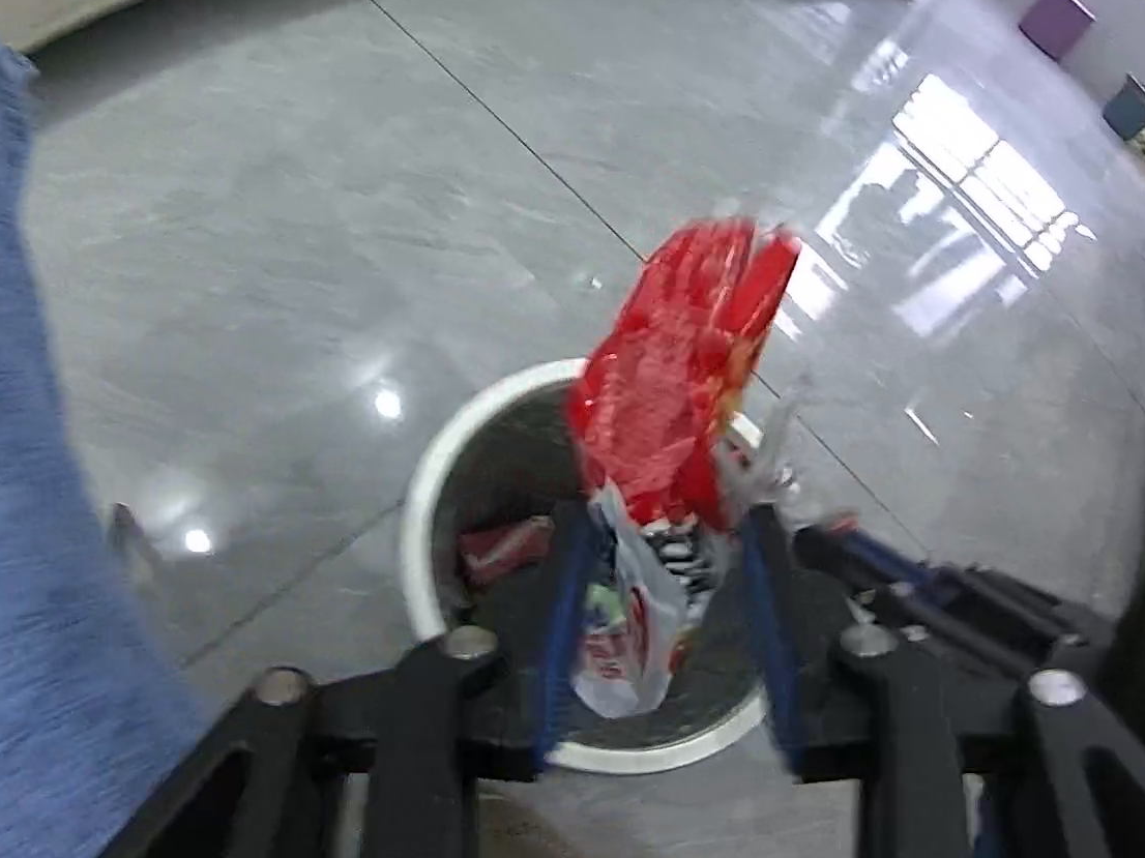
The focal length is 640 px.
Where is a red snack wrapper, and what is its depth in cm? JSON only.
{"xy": [655, 392], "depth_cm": 13.3}
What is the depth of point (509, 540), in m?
0.47
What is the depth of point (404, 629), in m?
0.51
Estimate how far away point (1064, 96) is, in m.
2.35
